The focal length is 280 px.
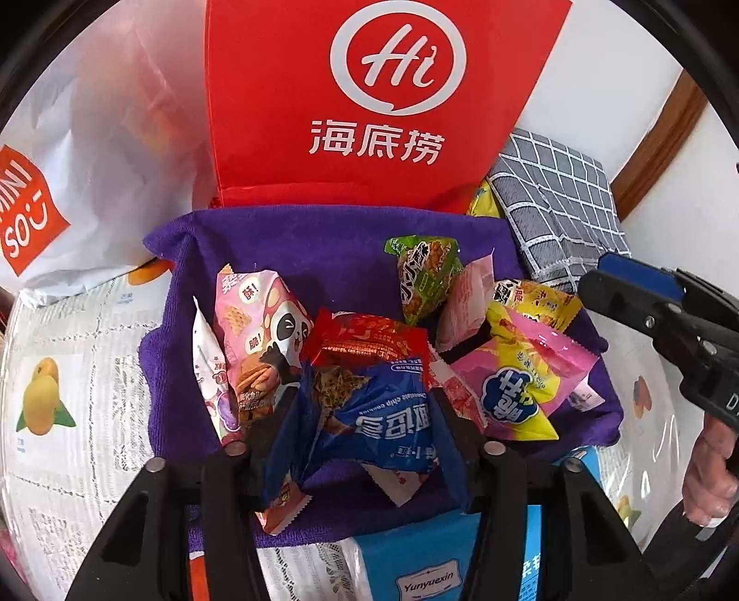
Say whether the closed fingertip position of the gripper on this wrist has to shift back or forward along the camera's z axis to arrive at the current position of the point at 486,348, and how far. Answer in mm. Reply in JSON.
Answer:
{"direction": "forward", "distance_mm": 26}

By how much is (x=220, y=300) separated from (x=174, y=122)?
0.475ft

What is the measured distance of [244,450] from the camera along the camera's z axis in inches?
2.87

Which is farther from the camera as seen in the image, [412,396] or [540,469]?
[412,396]

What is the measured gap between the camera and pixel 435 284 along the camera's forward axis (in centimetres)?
17.6

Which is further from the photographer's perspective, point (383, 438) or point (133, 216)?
point (133, 216)

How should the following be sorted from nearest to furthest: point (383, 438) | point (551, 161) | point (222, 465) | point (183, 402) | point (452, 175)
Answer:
point (222, 465)
point (383, 438)
point (183, 402)
point (452, 175)
point (551, 161)

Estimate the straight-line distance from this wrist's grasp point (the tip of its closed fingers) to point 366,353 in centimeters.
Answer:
2.3

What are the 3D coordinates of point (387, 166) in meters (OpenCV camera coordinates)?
(0.017, -0.115, 0.188)

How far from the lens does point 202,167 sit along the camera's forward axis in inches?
7.14

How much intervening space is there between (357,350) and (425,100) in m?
0.165

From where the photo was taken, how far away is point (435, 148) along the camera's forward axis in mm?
178

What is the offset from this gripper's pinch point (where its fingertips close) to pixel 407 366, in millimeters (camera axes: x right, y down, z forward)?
(19, -15, -9)

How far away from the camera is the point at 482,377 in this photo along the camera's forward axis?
0.148 m

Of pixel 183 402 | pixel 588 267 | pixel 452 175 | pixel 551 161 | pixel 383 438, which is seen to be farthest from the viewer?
pixel 551 161

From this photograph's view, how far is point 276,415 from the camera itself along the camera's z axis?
93mm

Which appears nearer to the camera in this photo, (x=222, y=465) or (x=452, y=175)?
(x=222, y=465)

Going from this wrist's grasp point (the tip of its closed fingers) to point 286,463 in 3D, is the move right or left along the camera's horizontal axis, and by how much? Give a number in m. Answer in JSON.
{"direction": "left", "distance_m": 0.025}

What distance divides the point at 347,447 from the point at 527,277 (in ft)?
0.762

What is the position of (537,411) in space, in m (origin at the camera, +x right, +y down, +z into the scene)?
(0.101, 0.053, 0.137)

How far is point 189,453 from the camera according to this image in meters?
0.111

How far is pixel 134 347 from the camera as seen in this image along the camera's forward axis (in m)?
0.149

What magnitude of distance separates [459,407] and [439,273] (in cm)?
8.2

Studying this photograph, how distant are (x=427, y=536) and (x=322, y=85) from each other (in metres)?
0.234

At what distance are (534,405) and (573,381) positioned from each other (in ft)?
0.160

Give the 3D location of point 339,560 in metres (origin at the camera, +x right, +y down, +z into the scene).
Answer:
(-0.014, 0.136, 0.119)

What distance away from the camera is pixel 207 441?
0.124 metres
